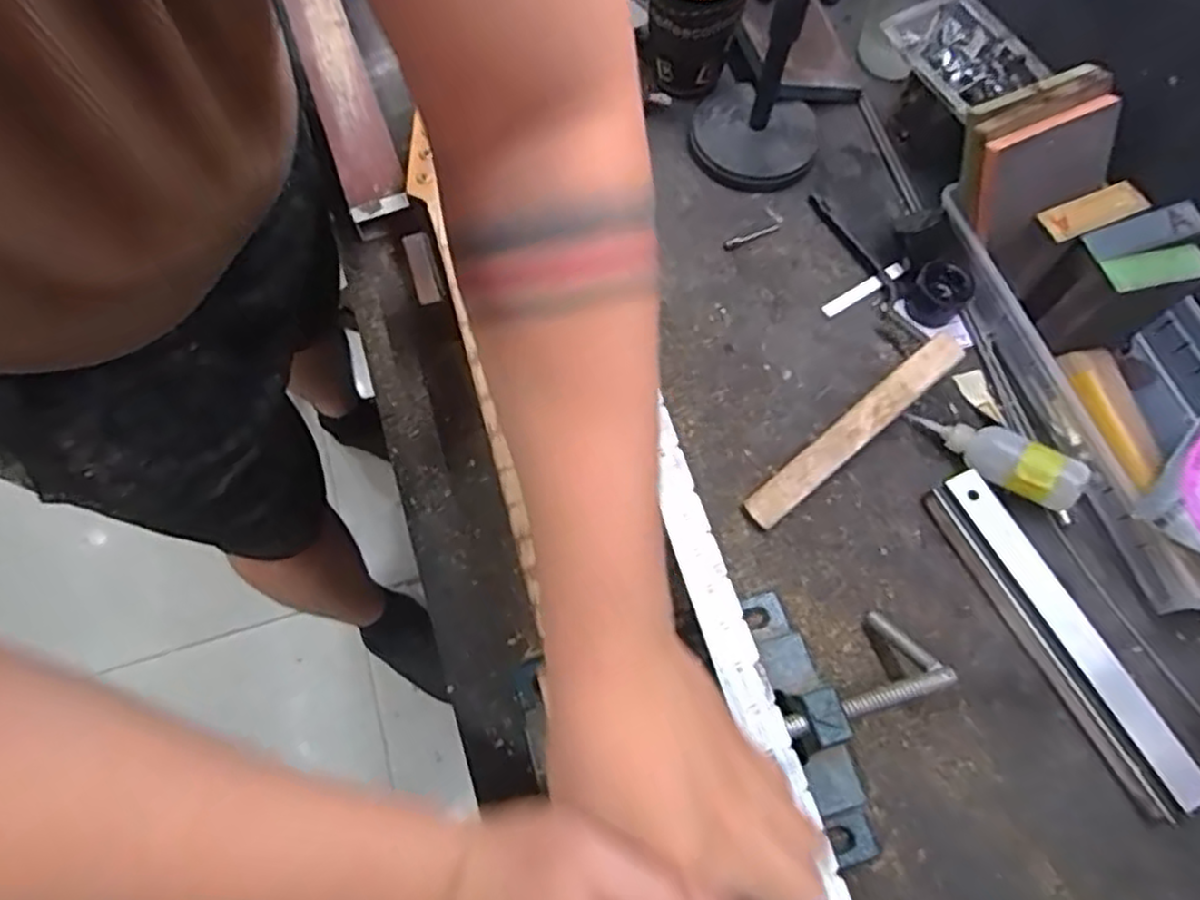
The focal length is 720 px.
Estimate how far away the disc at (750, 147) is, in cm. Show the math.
Endpoints: (687, 137), (818, 137)
Real span ≈ 11.5 cm
Span in pixels = 818 - 687 = 131 px
Distance from the camera = focal length · real span / span in pixels = 720 · 11.5 / 131 = 63.2 cm
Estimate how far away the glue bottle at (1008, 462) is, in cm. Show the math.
Endpoints: (904, 416), (1081, 495)
Real span ≈ 13.7 cm
Span in pixels = √((1081 - 904)² + (495 - 416)²) = 194 px
Distance from the camera = focal length · real span / span in pixels = 720 · 13.7 / 194 = 50.8 cm
